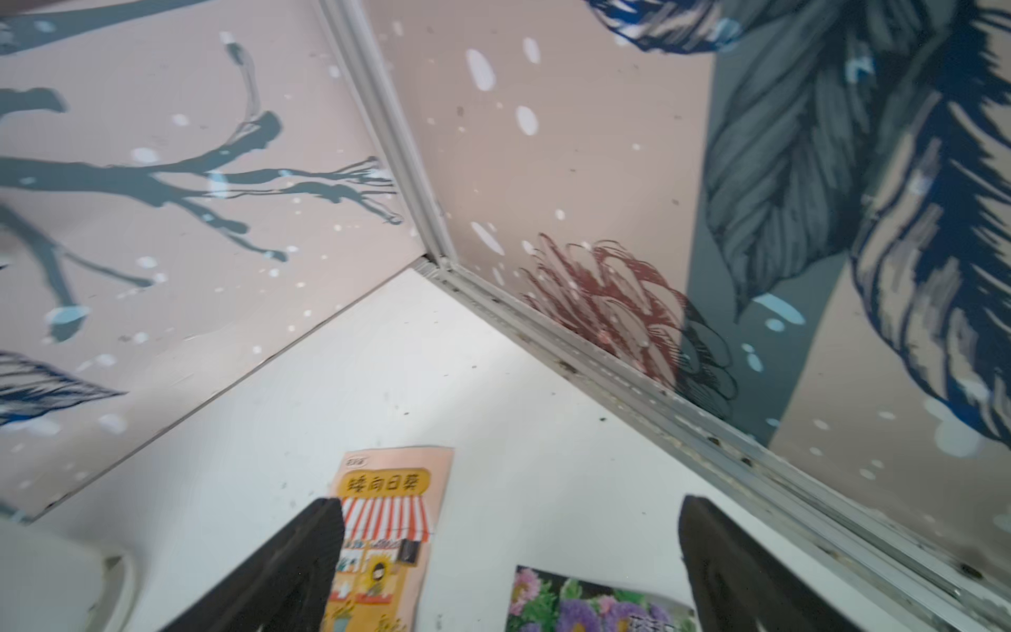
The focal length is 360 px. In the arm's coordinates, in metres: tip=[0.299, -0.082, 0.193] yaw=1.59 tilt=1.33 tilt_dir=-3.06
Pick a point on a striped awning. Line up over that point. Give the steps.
Striped awning: at (394, 525)
Spot straight below the gripper: below the picture
Gap right in the picture ≈ -0.137 m
Gap up in the picture ≈ 0.074 m
Picture right, in the arm's axes = (cos(yaw), sin(yaw)) = (cos(1.59), sin(1.59)) = (-0.019, 1.000)
Picture up, in the arm's axes = (-sin(yaw), cos(yaw)) = (-1.000, -0.019)
Move = gap right * picture right + gap up * picture up = -0.137 * (-0.019, 1.000) + 0.074 * (-1.000, -0.019) = (-0.071, -0.138) m
New position = tip + move = (0.299, -0.082) + (-0.071, -0.138) = (0.228, -0.220) m
Length of the move = sqrt((-0.071)^2 + (-0.138)^2) = 0.155 m
Lined up to begin with (within 0.02 m)? 0.155 >= 0.02, so no
